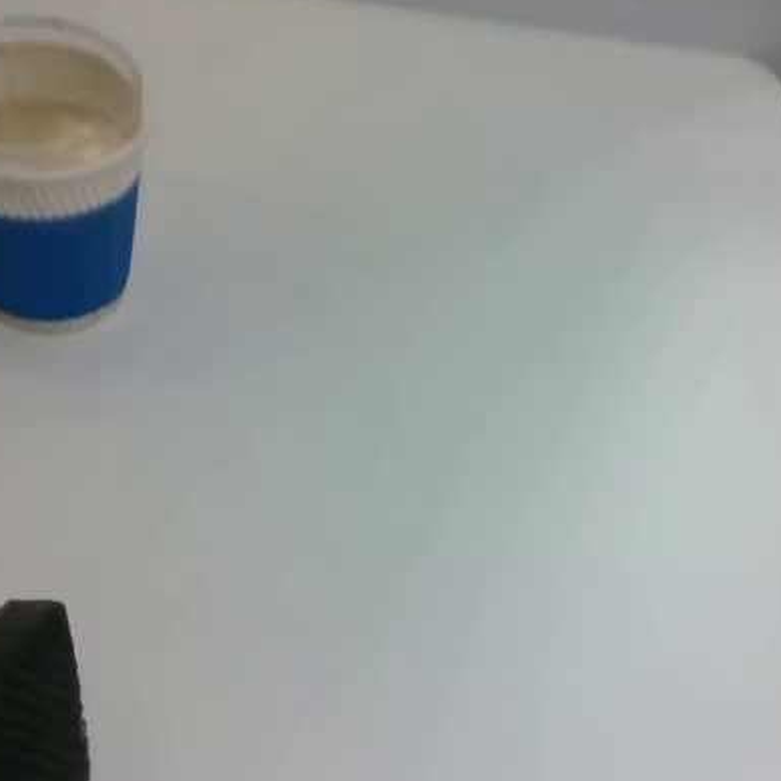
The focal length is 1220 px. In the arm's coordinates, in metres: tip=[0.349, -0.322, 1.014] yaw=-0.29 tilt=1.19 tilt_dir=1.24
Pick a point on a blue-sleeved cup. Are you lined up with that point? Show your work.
Blue-sleeved cup: at (35, 175)
Spot straight below the gripper: below the picture
Offset right in the picture ≈ -0.105 m
Offset up in the picture ≈ 0.210 m
Picture right, in the arm's axes = (cos(yaw), sin(yaw)) = (cos(-0.29), sin(-0.29)) = (0.958, -0.286)
Picture up, in the arm's axes = (-sin(yaw), cos(yaw)) = (0.286, 0.958)
Move = offset right × picture right + offset up × picture up = -0.105 × (0.958, -0.286) + 0.210 × (0.286, 0.958) = (-0.041, 0.231) m
Goal = tip + move = (0.349, -0.322) + (-0.041, 0.231) = (0.308, -0.091) m
Distance to move = √((-0.041)² + 0.231²) = 0.235 m
Lined up (within 0.02 m)? 0.235 ≥ 0.02, so no
